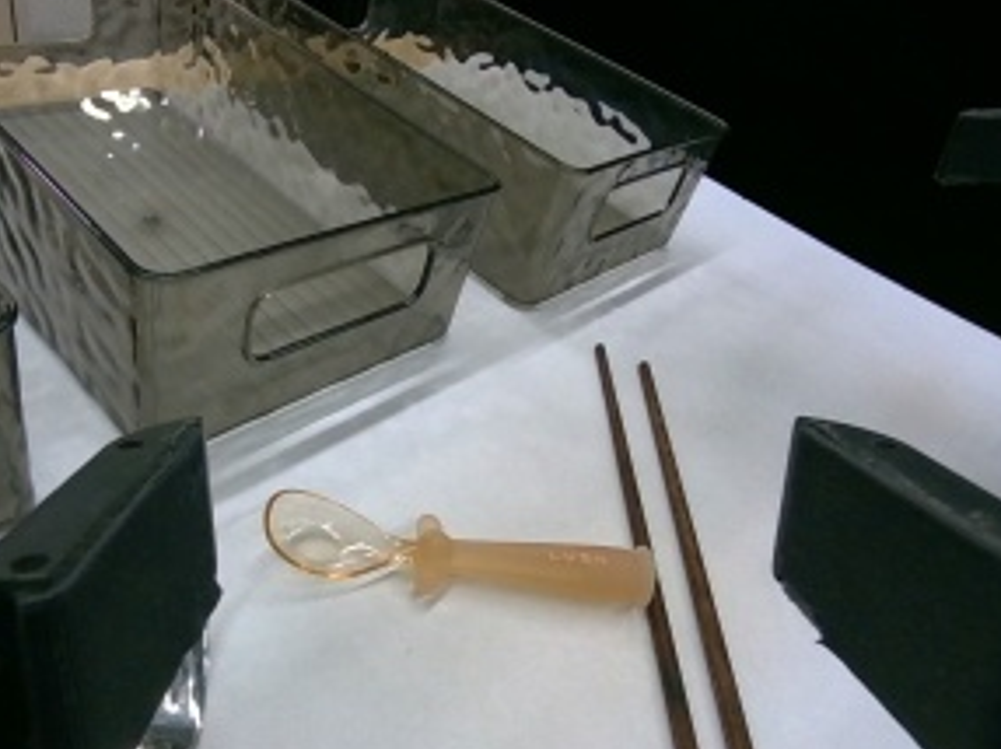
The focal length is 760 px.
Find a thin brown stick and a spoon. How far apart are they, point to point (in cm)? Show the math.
Thin brown stick: pixel (722, 680), depth ≈ 24.3 cm
Spoon: pixel (327, 537), depth ≈ 24.9 cm
Gap across the image ≈ 13.6 cm
Depth gap = 24.9 − 24.3 = 0.6 cm
Total distance = √(gap across the image² + depth gap²) = √(13.6² + 0.6²) = 13.6 cm
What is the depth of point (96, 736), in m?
0.069
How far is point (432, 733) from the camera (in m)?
0.209
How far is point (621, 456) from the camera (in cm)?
31.1
